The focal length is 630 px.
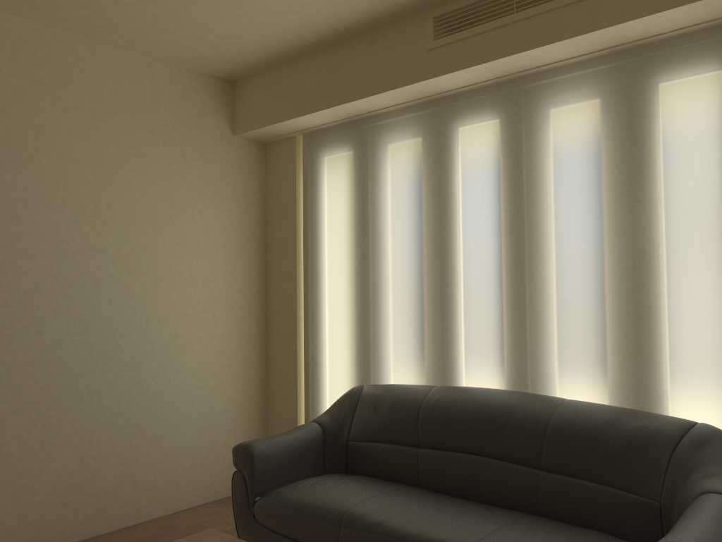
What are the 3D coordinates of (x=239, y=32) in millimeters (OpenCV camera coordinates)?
(-731, -1430, 3757)

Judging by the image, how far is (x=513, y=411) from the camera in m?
2.98

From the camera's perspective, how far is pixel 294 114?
164 inches

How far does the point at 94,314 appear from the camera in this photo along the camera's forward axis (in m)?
3.77

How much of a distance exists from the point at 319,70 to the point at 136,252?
5.42ft

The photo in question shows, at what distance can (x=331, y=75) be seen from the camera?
3.95 m

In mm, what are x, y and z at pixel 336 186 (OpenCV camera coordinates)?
(-167, -578, 4286)

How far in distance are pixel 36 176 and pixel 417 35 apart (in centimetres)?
230

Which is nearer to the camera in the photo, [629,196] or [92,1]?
[629,196]

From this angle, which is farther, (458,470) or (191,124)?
(191,124)

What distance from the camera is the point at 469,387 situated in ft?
10.9

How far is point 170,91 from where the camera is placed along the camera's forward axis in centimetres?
422

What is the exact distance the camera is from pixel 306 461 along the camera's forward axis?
11.4 feet

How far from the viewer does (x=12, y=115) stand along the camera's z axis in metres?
3.47

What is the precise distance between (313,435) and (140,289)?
1.47 m

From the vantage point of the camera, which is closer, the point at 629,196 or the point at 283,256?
the point at 629,196

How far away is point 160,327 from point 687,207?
124 inches

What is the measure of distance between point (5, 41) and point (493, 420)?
10.8ft

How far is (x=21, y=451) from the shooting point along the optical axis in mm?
3441

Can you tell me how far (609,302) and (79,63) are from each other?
3304mm

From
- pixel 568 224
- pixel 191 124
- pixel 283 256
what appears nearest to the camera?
pixel 568 224

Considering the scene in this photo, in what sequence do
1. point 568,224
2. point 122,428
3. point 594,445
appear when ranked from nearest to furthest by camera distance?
1. point 594,445
2. point 568,224
3. point 122,428

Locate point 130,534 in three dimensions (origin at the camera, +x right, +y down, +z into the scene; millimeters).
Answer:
(-1381, 1579, 3750)
